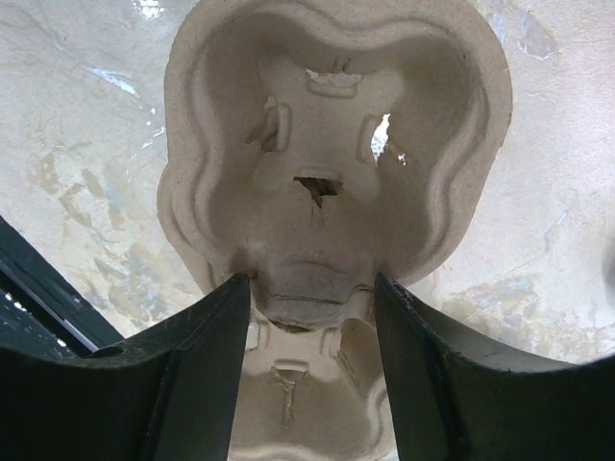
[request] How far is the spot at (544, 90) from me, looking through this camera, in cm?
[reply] 21.2 cm.
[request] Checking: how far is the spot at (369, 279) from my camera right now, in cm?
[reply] 15.3 cm.
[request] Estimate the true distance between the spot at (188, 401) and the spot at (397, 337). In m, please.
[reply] 0.056 m.
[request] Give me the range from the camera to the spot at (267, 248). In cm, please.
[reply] 14.9 cm.
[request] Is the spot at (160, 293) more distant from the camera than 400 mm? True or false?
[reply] False.
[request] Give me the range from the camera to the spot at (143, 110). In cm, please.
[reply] 21.0 cm.
